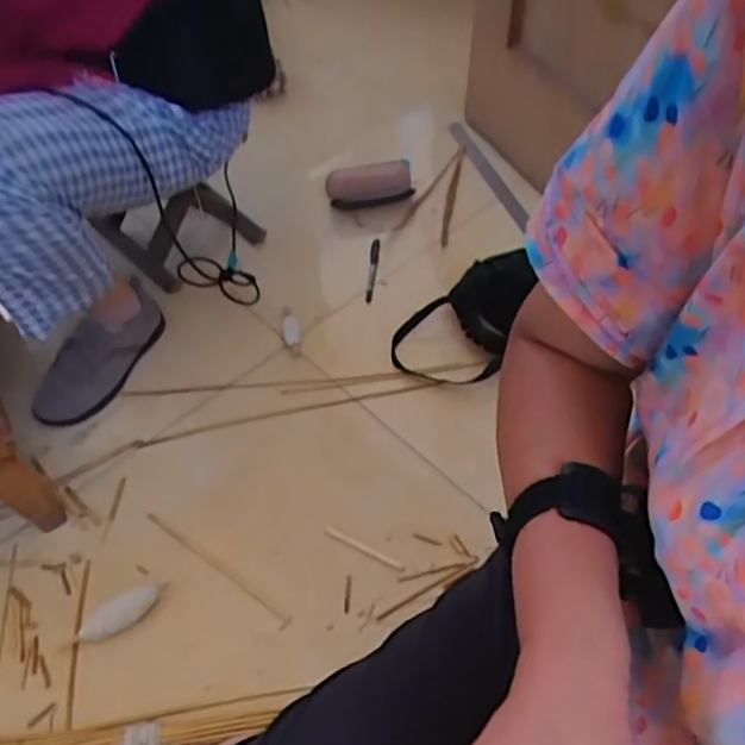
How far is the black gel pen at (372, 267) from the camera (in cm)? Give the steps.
Edges: (376, 237), (369, 303)
True size across the view: about 11.3 cm
Size in the image = sqrt((376 - 369)^2 + (303 - 237)^2) = 66 px
Focal length: about 690 px
Distance from the camera = focal length * true size / size in the image = 690 * 11.3 / 66 = 118.1 cm
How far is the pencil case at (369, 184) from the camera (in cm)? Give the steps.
Edges: (326, 191), (411, 179)
True size across the view: about 16.1 cm
Size in the image = sqrt((411 - 326)^2 + (191 - 179)^2) = 86 px
Distance from the camera = focal length * true size / size in the image = 690 * 16.1 / 86 = 129.2 cm
